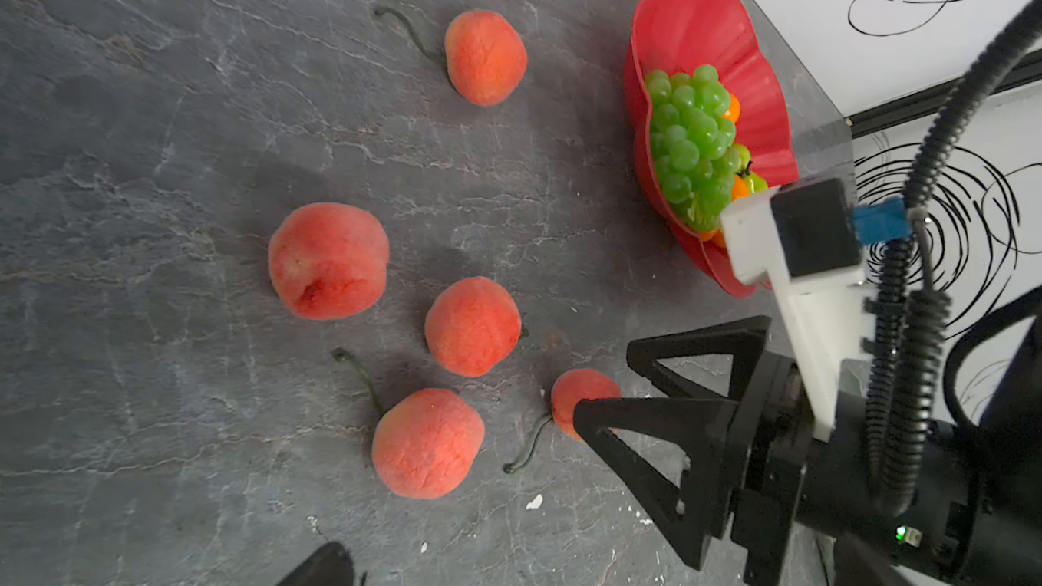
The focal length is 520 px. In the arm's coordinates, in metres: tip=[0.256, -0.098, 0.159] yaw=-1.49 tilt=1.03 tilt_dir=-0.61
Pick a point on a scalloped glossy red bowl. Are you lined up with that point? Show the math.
Scalloped glossy red bowl: pixel (690, 21)
Where the gripper would land if lowered vertically: (293, 490)
Error right in the image ~ 0.248 m
Error up in the image ~ 0.322 m
Image right, in the arm's axes = (cos(yaw), sin(yaw)) = (cos(-1.49), sin(-1.49)) = (0.081, -0.997)
Image up, in the arm's axes = (-sin(yaw), cos(yaw)) = (0.997, 0.081)
Move = error right * image right + error up * image up = 0.248 * (0.081, -0.997) + 0.322 * (0.997, 0.081) = (0.341, -0.221) m
Goal = tip + move = (0.256, -0.098) + (0.341, -0.221) = (0.597, -0.319) m
Length of the move = sqrt(0.341**2 + (-0.221)**2) = 0.406 m
Lined up (within 0.02 m)? 0.406 >= 0.02, so no
